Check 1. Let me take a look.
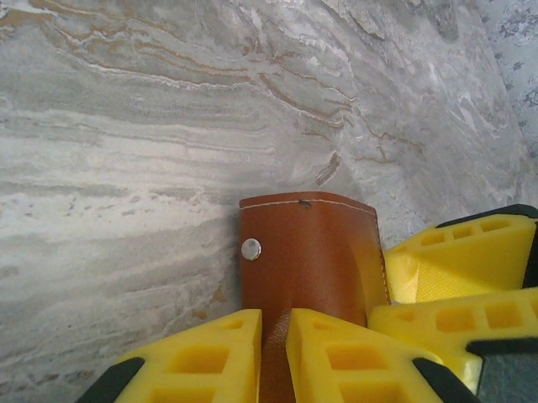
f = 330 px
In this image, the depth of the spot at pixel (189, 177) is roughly 10.1 cm.
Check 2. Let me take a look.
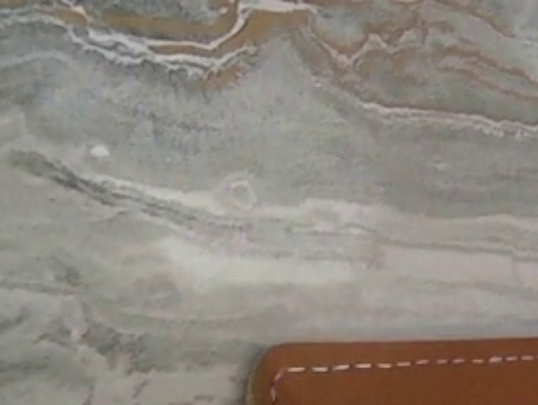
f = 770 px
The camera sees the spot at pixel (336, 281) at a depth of 10.1 cm.
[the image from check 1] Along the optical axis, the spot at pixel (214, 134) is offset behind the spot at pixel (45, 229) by 3.7 cm.
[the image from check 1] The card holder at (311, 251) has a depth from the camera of 9.7 cm.
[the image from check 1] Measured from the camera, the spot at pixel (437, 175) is 22.9 cm away.
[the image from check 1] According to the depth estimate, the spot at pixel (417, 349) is 6.5 cm from the camera.
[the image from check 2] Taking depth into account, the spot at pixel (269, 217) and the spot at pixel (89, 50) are 2.8 cm apart.
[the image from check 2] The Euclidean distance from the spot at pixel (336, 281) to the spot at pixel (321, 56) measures 3.2 cm.
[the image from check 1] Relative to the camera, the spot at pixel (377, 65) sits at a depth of 20.7 cm.
